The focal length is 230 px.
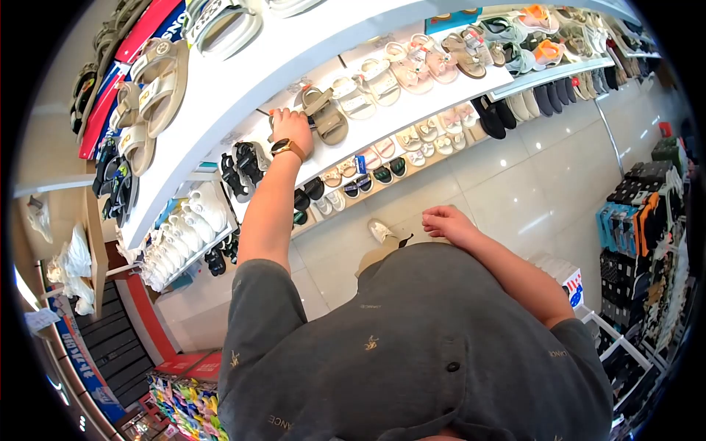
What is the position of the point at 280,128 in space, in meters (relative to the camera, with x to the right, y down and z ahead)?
(-0.188, -0.225, 0.469)

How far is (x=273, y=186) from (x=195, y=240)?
0.58 m

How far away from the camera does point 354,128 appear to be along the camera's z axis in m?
0.56

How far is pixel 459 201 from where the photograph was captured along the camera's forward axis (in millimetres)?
1433

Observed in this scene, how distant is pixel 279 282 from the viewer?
0.906 ft

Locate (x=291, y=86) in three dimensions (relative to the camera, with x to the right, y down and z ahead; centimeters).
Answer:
(-19.1, -37.7, 51.2)

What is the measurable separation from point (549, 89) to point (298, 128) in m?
1.38

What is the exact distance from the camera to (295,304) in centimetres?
28.6

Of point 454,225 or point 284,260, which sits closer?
point 284,260

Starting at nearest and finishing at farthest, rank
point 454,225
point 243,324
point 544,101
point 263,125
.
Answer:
point 243,324 → point 454,225 → point 263,125 → point 544,101

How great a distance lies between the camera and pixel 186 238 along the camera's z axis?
67.9 cm

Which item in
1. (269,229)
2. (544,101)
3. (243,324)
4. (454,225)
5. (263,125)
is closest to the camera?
(243,324)

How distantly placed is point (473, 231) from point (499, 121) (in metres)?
0.89

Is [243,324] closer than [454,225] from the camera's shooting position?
Yes

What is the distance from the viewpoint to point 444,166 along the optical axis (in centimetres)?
135.0

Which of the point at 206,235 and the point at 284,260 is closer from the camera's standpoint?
the point at 284,260

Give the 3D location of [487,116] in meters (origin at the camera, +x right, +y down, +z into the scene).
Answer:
(0.643, -0.551, 0.925)

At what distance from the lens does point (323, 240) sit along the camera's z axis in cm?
158.4

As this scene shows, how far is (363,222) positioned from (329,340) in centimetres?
129.3

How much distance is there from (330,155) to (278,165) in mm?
206

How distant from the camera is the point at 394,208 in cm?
147.2

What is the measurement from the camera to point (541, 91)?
80.5 cm

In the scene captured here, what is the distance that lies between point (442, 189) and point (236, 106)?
1.40 m
